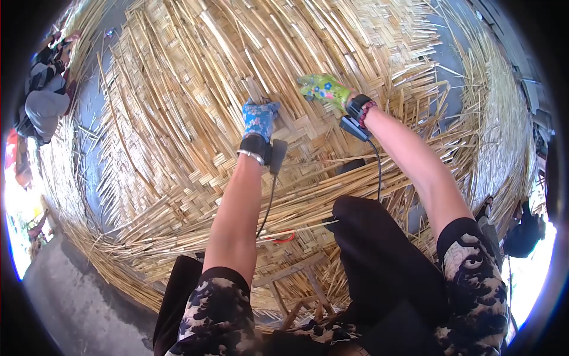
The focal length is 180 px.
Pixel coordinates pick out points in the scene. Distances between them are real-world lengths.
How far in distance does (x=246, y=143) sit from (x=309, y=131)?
7.98 inches

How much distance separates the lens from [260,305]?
0.76 m

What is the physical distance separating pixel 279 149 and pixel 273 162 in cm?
2.8

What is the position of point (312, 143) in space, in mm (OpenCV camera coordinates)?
(82, -105, 468)

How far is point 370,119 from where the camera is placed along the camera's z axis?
0.890 ft

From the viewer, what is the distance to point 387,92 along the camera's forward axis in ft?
1.31

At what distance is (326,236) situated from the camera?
58.3cm

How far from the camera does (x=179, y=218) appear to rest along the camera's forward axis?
560 mm

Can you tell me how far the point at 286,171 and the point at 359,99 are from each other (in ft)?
0.90

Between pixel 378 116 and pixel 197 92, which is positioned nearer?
pixel 378 116

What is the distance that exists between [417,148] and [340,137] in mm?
268

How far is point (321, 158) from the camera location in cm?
48.5

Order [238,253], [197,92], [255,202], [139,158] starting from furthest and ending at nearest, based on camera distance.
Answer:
[139,158] → [197,92] → [255,202] → [238,253]

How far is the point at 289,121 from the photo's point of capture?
441mm

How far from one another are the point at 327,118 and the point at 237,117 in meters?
0.23

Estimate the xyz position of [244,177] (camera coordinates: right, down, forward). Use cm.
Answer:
(-6.1, -0.9, 29.6)

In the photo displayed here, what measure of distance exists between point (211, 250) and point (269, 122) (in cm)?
26.2

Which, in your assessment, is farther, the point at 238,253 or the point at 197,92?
the point at 197,92

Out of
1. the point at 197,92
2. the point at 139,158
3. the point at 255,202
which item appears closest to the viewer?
the point at 255,202

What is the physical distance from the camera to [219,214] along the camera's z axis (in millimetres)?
259

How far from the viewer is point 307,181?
1.645ft

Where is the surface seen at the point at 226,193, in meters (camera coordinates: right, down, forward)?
(-0.088, 0.016, 0.279)

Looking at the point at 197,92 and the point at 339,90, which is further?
the point at 197,92
